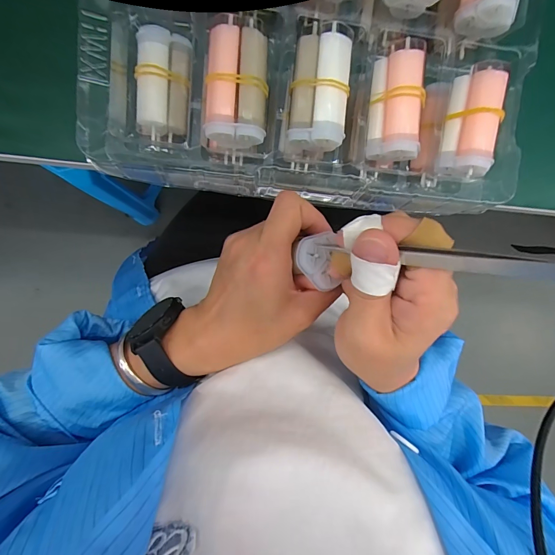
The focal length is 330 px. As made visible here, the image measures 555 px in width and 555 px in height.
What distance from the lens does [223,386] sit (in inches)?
8.86

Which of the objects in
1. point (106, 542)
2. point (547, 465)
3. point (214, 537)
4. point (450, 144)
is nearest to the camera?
point (106, 542)

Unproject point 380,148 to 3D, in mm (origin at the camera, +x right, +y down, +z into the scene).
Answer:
(68, -85, 218)

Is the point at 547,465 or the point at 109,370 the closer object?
the point at 109,370

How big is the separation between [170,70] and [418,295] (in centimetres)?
21.6

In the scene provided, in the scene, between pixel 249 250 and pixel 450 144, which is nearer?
pixel 249 250

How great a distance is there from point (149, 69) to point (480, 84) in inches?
8.53

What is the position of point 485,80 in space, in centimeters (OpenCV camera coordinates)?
(13.4, -12.6, 21.3)

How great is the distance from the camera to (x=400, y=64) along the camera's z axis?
20.7 cm

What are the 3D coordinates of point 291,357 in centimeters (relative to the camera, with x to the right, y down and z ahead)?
(1.1, 6.0, 24.8)

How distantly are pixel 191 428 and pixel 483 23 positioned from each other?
0.322 meters

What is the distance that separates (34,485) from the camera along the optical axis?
0.648 feet

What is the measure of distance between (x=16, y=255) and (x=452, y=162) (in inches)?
53.78

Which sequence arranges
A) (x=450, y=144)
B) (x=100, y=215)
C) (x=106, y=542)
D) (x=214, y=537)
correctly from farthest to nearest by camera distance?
(x=100, y=215)
(x=450, y=144)
(x=214, y=537)
(x=106, y=542)

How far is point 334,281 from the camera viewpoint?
211 mm

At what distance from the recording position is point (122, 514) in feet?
0.428

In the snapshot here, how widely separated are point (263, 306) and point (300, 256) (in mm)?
38

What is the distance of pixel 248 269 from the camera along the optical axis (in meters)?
0.199

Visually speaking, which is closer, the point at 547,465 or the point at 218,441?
the point at 218,441

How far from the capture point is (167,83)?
0.739 feet

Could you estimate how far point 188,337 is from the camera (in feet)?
0.773

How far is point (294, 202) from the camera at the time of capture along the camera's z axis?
0.650ft

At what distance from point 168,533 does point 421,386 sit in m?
0.173
